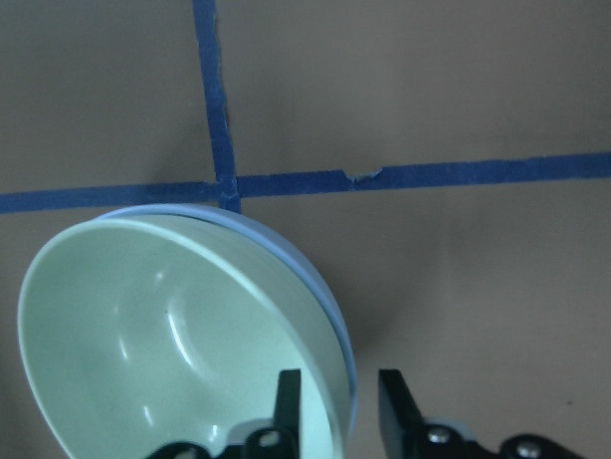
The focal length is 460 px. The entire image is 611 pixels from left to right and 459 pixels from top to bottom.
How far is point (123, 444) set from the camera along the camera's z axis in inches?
8.06

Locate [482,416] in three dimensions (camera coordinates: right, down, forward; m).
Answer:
(0.085, 0.090, 0.221)

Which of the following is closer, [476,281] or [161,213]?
[161,213]

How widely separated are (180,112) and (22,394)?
0.20 metres

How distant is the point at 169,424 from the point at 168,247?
8.5 cm

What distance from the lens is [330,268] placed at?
0.21 m

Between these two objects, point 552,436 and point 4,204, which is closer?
point 552,436

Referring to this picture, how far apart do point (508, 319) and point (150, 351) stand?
165 mm

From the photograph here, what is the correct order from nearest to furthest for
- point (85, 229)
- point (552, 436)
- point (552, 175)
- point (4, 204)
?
point (85, 229) → point (552, 175) → point (552, 436) → point (4, 204)

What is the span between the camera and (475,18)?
0.18 metres

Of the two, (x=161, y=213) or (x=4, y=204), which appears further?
(x=4, y=204)

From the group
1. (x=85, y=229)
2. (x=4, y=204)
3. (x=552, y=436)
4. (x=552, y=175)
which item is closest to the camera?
(x=85, y=229)

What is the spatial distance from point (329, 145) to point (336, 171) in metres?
0.01

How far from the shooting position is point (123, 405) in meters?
0.21

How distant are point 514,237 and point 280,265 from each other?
10.4cm

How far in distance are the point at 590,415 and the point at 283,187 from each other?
0.18 meters

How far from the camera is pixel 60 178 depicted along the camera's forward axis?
8.94 inches

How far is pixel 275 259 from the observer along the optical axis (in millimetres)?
162

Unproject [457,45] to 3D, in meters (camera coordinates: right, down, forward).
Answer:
(0.059, -0.072, 0.181)

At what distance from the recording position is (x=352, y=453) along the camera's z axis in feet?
0.78

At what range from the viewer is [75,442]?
0.19 metres

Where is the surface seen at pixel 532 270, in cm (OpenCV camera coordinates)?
(9.8, 1.8, 19.8)

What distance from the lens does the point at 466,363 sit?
0.705 ft
